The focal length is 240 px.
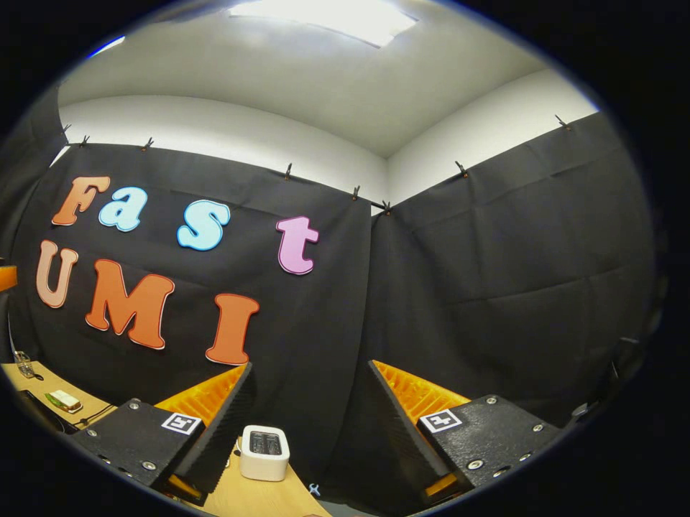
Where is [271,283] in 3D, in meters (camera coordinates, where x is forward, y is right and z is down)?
(0.782, -0.251, 0.094)

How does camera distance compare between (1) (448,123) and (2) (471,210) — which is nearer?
(2) (471,210)

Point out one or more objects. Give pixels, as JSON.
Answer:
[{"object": "white toaster", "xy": [264, 452]}]

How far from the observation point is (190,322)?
2.024ft

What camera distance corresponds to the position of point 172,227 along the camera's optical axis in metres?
0.674

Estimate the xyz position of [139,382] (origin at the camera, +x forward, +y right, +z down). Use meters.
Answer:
(0.452, -0.674, 0.465)

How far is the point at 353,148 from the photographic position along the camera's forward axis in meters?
2.180

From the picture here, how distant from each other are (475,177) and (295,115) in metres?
1.905

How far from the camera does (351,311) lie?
2.827ft

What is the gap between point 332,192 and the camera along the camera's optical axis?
1072mm

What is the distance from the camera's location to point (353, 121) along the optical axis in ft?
6.278

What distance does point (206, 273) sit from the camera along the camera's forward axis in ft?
2.243

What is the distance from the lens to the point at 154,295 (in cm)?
58.0

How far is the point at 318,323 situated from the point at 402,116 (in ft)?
6.809

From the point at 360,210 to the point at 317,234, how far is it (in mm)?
294

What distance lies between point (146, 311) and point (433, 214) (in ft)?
3.660
